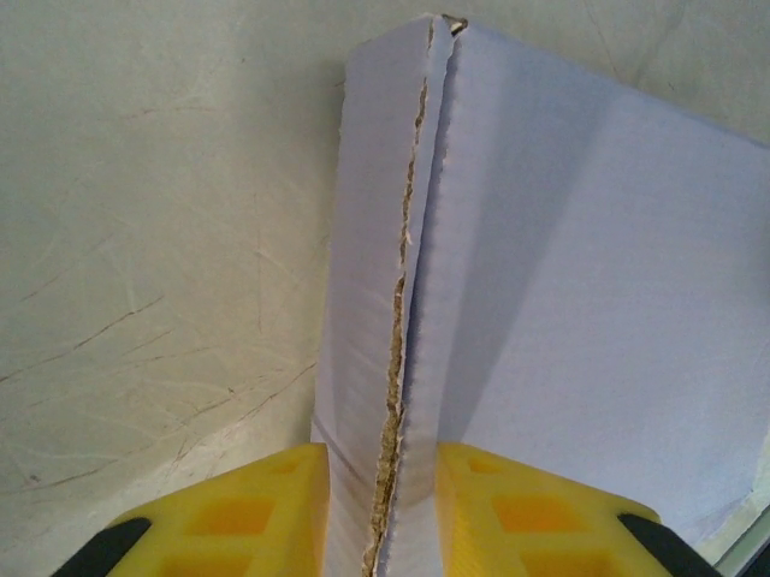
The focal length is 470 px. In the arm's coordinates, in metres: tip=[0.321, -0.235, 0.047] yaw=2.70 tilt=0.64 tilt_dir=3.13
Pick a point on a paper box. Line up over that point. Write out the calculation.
Paper box: at (549, 297)
Where the gripper would land: (382, 468)
Offset right in the image: about 0.039 m
Offset up in the image: about 0.030 m
Image right, in the arm's axes = (cos(yaw), sin(yaw)) = (cos(2.70), sin(2.70)) = (-0.904, 0.427)
Image up, in the arm's axes = (-sin(yaw), cos(yaw)) = (-0.427, -0.904)
Move = offset right * image right + offset up * image up = 0.039 * (-0.904, 0.427) + 0.030 * (-0.427, -0.904) = (-0.048, -0.010) m
Target = tip + move = (0.321, -0.235) + (-0.048, -0.010) = (0.273, -0.245) m
Length of the move = sqrt((-0.048)^2 + (-0.010)^2) = 0.049 m
Lined up before the move (within 0.02 m)? 0.049 >= 0.02, so no
